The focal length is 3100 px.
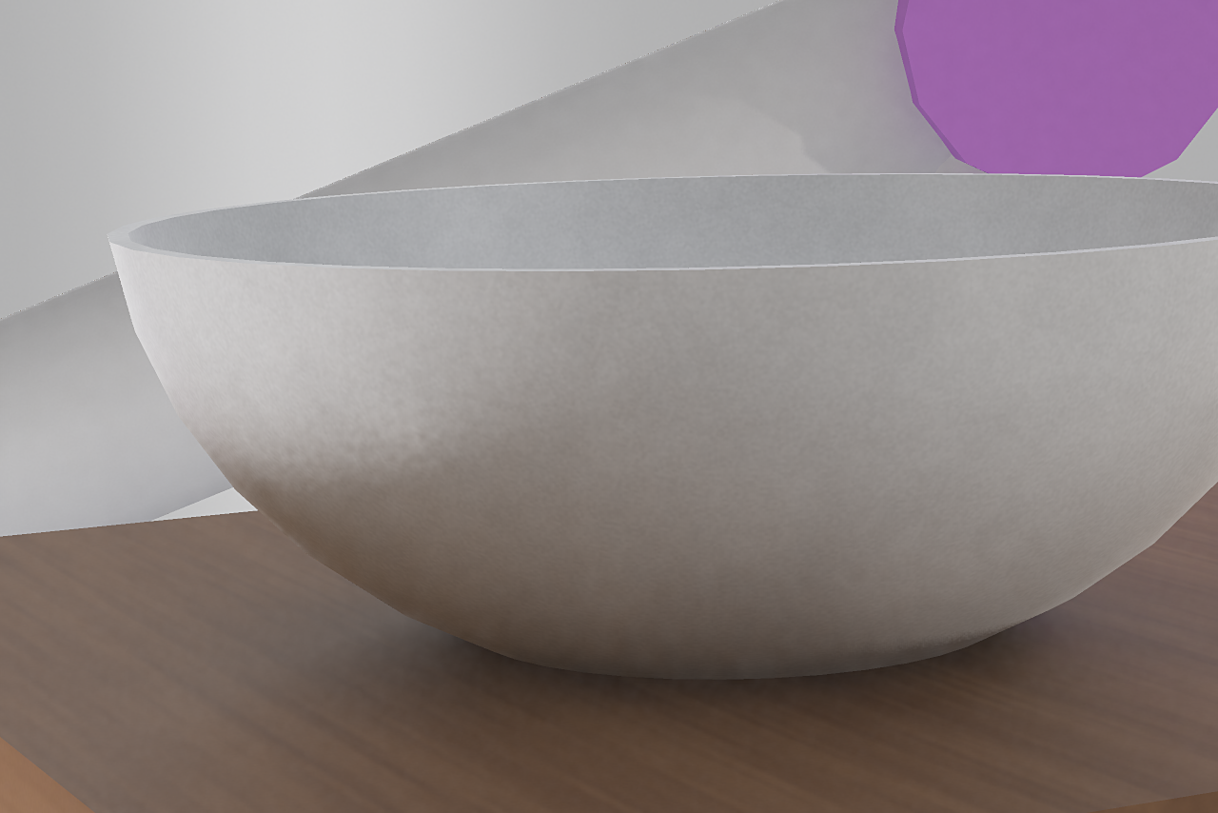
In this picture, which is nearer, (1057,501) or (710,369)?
(710,369)

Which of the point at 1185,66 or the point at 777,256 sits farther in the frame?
the point at 1185,66

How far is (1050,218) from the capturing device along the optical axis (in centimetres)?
52.8

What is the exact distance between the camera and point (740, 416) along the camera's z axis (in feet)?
1.250

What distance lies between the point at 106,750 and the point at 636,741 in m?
0.069

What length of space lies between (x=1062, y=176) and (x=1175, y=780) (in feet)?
0.579

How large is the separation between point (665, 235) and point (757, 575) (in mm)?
159

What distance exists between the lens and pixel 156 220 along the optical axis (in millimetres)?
480

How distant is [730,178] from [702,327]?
0.178 meters

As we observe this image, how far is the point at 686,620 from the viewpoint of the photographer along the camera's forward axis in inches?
16.12

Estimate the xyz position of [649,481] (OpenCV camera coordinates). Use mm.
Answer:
(5, 9, 388)

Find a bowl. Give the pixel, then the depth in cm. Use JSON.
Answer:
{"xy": [703, 402], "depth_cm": 38.0}

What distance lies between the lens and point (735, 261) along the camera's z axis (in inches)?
21.60

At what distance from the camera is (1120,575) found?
0.499m

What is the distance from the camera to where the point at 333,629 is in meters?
0.473

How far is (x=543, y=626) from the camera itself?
41.9 centimetres

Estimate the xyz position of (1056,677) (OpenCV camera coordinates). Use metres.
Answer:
(0.062, 0.037, 0.428)

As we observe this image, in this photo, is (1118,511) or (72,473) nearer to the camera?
(1118,511)
